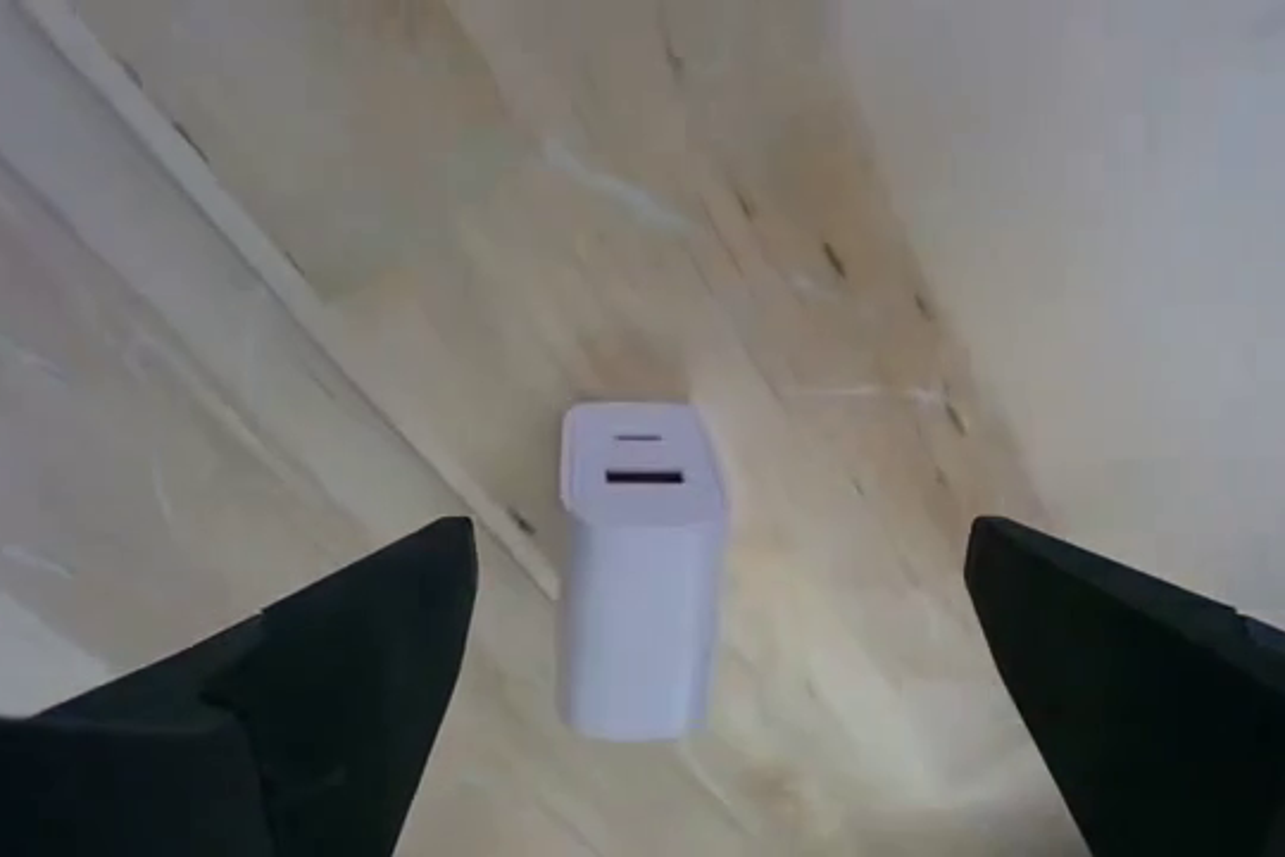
(1) For a two-finger grasp, how wide is the white charger block at (634, 572) in centimeters?
Solution: My estimate is 2.5 centimeters.
(2) What's the physical length of the white charger block at (634, 572) in centimeters?
Solution: Looks like 6.2 centimeters.
